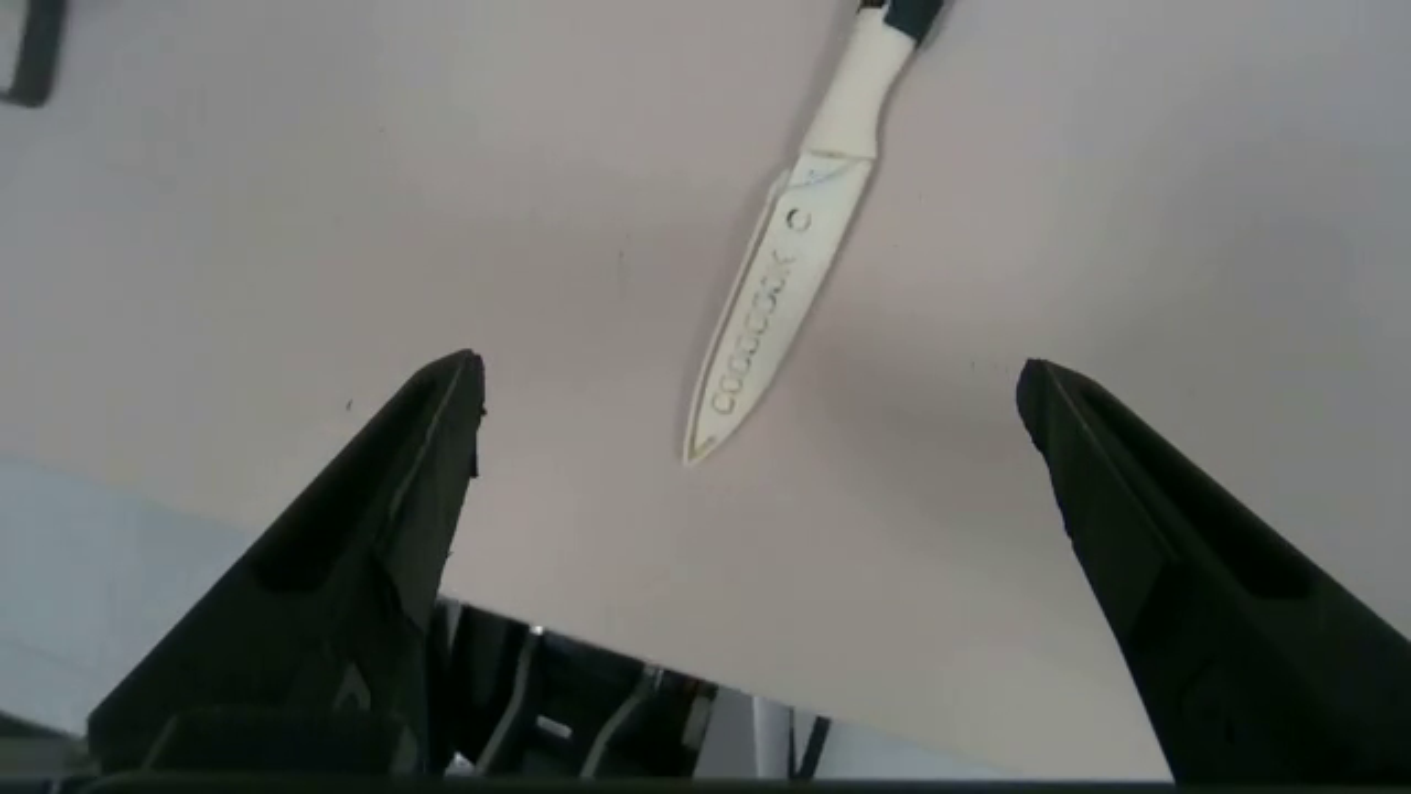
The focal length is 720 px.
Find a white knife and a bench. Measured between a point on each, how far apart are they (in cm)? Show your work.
White knife: at (777, 298), depth ~ 24.9 cm
Bench: at (331, 199), depth ~ 27.9 cm
Gap in the image plane ~ 17.6 cm
Depth gap = 27.9 - 24.9 = 3.0 cm
Straight-line distance = sqrt(gap in the image plane**2 + depth gap**2) = sqrt(17.6**2 + 3.0**2) = 17.9 cm
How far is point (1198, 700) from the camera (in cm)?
8.0
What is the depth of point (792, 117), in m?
0.250
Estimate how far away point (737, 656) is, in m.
0.260
